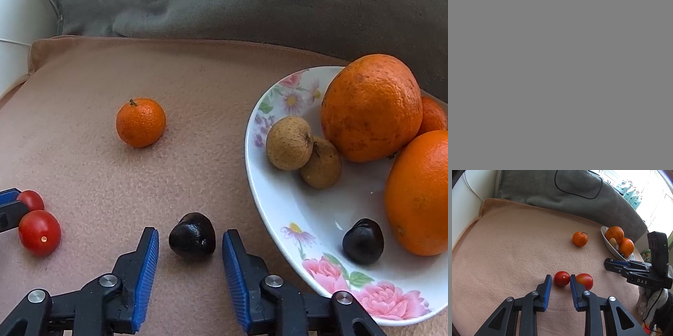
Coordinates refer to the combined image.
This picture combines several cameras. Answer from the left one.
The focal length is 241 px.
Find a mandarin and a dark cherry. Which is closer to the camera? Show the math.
Mandarin: at (141, 121), depth ≈ 15.9 cm
Dark cherry: at (192, 236), depth ≈ 11.3 cm
Depths: 11.3 < 15.9
Answer: dark cherry
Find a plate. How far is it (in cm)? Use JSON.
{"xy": [268, 178], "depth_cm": 11.3}
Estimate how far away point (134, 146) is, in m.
0.171
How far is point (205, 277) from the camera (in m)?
0.117
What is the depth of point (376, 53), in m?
0.142
